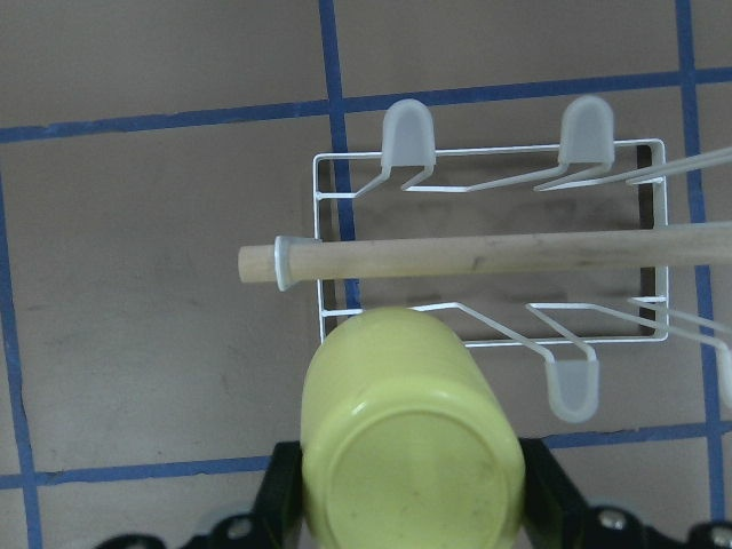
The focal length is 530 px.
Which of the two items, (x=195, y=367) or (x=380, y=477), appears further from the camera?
(x=195, y=367)

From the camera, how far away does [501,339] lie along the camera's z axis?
364mm

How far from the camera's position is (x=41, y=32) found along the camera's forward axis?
0.36 metres

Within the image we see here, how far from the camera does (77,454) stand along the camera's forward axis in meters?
0.37

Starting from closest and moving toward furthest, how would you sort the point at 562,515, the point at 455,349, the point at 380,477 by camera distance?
the point at 562,515, the point at 380,477, the point at 455,349

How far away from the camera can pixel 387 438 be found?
0.13 m

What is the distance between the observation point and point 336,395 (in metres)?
0.14

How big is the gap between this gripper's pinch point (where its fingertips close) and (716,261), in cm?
12.9

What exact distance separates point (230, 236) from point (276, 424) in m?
0.13

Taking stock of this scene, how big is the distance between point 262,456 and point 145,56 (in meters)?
0.28

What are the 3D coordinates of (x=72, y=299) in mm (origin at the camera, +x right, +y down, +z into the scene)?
(-203, 17, 366)

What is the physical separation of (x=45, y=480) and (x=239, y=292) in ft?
0.63

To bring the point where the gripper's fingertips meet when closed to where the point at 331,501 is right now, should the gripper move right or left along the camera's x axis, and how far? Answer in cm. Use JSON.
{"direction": "left", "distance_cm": 2.1}

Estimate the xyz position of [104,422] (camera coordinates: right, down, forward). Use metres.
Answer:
(-0.183, 0.103, 0.369)

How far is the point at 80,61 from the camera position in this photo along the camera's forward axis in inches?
14.10

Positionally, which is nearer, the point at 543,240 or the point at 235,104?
the point at 543,240

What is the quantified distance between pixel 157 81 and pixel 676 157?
353 millimetres

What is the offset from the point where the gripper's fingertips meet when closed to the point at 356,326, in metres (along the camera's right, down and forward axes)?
(-0.016, -0.039, 0.026)

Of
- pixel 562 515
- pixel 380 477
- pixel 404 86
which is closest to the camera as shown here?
pixel 562 515

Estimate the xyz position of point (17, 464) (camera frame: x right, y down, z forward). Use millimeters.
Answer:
(-246, 134, 371)

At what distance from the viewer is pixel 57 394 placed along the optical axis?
0.37 metres

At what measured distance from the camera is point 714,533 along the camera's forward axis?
10.0cm

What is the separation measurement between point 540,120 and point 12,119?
35.8cm

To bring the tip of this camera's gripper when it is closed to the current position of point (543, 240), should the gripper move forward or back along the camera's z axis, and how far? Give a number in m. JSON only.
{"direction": "forward", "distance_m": 0.026}

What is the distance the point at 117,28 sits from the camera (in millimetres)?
357

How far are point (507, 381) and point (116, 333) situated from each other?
0.27m

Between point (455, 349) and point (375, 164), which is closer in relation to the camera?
point (455, 349)
